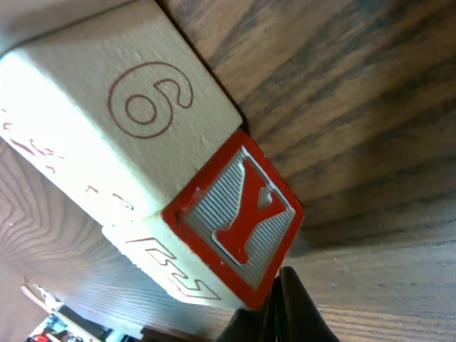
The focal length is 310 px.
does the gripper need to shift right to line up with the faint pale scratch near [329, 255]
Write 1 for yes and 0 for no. 1
